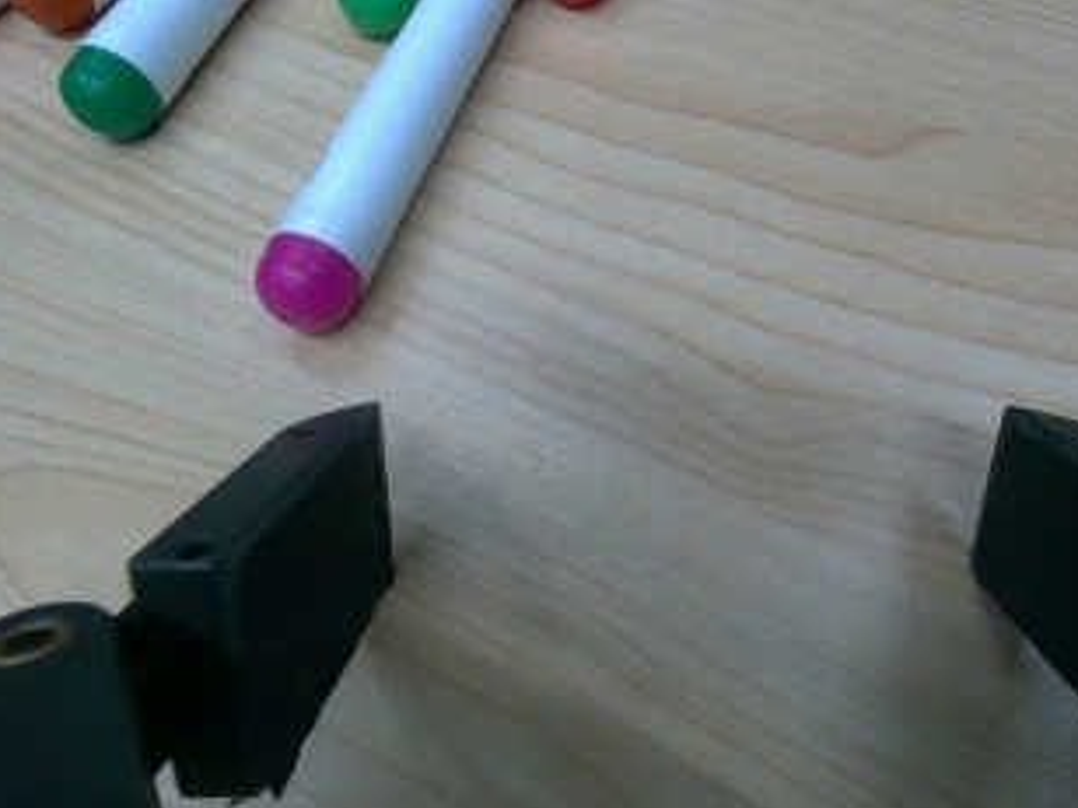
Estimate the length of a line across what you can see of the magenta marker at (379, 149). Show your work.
Physical span: about 1.5 cm
Endpoints: (340, 129), (424, 173)
Span in the image = sqrt((424 - 340)^2 + (173 - 129)^2) = 95 px
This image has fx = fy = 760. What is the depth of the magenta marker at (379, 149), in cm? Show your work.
Distance = focal length * physical span / span in the image = 760 * 1.5 / 95 = 12.0 cm
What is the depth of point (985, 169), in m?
0.136
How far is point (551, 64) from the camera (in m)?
0.150
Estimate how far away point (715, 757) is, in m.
0.092
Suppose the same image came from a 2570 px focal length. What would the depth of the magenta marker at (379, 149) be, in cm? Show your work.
Distance = focal length * physical span / span in the image = 2570 * 1.5 / 95 = 40.6 cm
